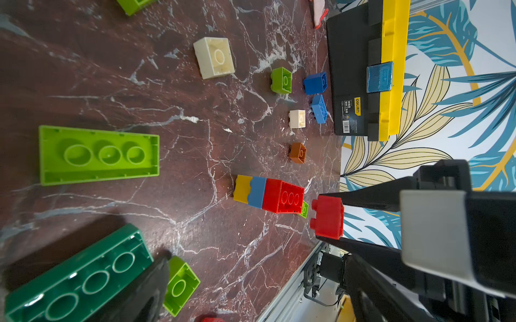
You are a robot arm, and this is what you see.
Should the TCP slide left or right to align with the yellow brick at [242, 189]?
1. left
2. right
1. left
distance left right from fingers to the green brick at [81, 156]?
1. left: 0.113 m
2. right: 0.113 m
1. left: 0.113 m
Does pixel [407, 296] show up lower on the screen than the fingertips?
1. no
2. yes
2. yes
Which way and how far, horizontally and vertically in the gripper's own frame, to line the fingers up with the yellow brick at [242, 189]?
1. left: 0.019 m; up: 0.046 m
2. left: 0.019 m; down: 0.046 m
2. left: 0.019 m; down: 0.046 m
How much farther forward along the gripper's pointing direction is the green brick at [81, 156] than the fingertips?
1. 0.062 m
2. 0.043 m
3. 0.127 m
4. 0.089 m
2. 0.043 m
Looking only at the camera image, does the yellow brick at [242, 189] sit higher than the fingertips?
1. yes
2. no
1. yes
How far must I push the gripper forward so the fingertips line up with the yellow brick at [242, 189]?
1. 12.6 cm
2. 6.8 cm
1. 12.6 cm
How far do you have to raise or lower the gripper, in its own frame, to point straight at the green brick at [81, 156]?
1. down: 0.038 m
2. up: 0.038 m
2. up: 0.038 m
